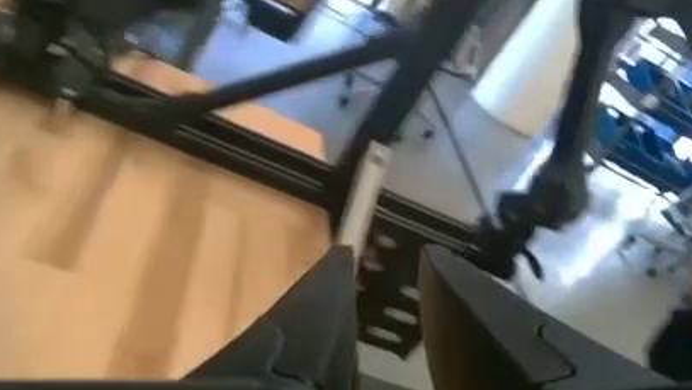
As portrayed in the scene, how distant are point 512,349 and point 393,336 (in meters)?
0.736

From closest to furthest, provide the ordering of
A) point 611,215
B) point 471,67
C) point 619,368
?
point 619,368 < point 471,67 < point 611,215

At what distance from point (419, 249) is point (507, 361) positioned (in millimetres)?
645

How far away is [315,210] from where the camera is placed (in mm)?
648

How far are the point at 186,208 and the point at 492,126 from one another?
3.959 metres

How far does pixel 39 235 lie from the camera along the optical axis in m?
0.424

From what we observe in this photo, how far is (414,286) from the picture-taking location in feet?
2.385

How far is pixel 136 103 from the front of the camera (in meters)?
0.583

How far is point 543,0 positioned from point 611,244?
179.0cm

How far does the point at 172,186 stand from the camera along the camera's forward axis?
1.804ft

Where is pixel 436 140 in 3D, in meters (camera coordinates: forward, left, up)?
(3.517, -0.575, 0.350)

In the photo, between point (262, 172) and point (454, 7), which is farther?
point (262, 172)

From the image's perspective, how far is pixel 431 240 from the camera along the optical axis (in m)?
0.702

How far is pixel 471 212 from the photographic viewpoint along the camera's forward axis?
9.767 feet

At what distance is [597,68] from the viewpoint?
65.9cm

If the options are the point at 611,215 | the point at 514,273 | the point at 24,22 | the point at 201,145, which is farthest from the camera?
the point at 611,215

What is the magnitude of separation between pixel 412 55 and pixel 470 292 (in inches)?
19.81

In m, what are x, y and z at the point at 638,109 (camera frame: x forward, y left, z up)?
(4.090, -2.193, 0.639)

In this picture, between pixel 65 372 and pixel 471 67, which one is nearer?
pixel 65 372

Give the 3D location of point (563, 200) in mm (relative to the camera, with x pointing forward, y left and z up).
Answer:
(676, -267, -6)

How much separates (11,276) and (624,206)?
446.4 centimetres

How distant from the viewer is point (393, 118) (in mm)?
596

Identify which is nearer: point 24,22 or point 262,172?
point 24,22
